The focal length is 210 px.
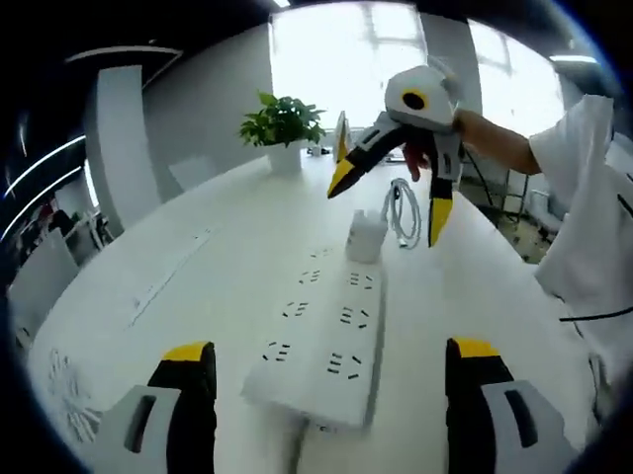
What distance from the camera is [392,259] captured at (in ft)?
0.87

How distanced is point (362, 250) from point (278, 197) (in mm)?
368

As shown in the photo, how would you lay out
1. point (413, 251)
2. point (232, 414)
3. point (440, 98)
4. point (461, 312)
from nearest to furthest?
point (232, 414)
point (440, 98)
point (461, 312)
point (413, 251)

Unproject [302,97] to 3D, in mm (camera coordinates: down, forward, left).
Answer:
(-1614, 1844, 249)

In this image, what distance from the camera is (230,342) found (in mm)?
176

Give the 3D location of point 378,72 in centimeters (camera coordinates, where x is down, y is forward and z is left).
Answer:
(-181.8, 157.7, -55.6)

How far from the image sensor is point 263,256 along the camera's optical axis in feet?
0.99

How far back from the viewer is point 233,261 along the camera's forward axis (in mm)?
296

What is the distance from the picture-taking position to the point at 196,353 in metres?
0.08

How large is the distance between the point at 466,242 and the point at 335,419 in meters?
0.31

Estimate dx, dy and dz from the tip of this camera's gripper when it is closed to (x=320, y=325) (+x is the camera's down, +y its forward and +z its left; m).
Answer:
(0.011, 0.029, 0.001)

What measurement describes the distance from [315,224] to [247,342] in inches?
9.53

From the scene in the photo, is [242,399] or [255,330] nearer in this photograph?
[242,399]

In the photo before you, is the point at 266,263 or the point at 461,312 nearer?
the point at 461,312

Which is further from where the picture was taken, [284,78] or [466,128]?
[284,78]

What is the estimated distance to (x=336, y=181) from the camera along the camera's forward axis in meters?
0.23

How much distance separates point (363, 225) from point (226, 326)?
17.8 centimetres

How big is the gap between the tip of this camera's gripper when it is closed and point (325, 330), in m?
0.03

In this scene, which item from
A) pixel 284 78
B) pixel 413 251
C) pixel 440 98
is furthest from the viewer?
pixel 284 78

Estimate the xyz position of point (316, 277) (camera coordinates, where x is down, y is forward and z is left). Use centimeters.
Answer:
(3.1, 20.1, 0.8)

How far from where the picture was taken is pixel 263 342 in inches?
6.96

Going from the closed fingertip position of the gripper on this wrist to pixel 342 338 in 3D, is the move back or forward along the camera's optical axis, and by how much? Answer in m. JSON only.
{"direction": "forward", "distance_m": 0.020}

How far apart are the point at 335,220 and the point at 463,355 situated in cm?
32.4

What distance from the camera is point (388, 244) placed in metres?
0.30

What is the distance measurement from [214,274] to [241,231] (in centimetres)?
12.8

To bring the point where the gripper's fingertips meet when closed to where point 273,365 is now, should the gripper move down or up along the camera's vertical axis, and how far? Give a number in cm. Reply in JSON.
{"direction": "down", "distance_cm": 3.3}

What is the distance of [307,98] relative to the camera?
6.054ft
